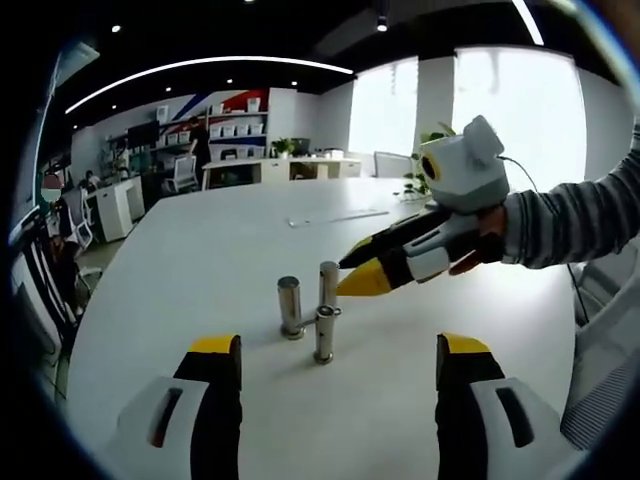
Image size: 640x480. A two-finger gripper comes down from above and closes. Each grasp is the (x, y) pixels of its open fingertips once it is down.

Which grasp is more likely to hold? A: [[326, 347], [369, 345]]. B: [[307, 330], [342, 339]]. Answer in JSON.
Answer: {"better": "B", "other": "finger_hits_object"}

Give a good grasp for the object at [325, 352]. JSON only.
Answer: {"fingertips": [[289, 335], [358, 335]]}

